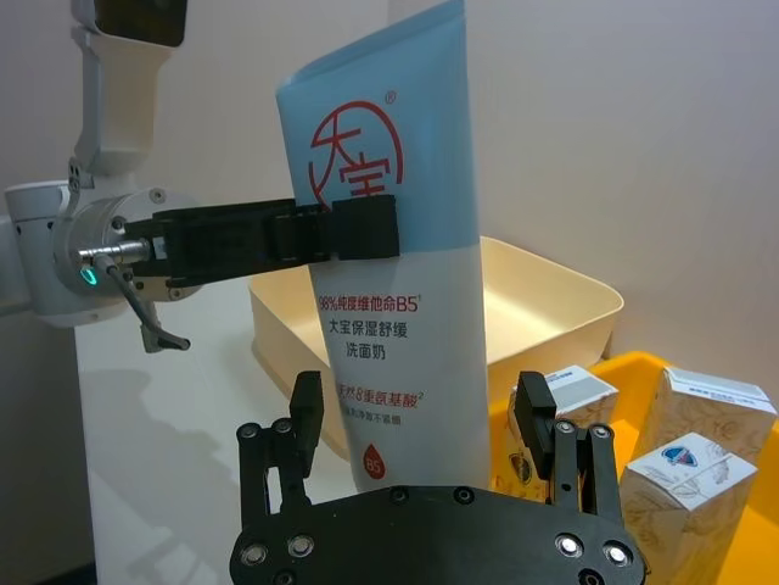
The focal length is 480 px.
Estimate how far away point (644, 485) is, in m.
0.235
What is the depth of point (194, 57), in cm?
64.0
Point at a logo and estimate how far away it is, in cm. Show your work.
Pixel: (356, 143)
Endpoints: (341, 106), (363, 195)
Size in pixels = √((363 - 341)² + (195 - 106)²) = 92 px
True size ≈ 2.4 cm
Distance = focal length × true size / size in pixels = 480 × 2.4 / 92 = 12.5 cm
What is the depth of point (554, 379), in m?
0.310
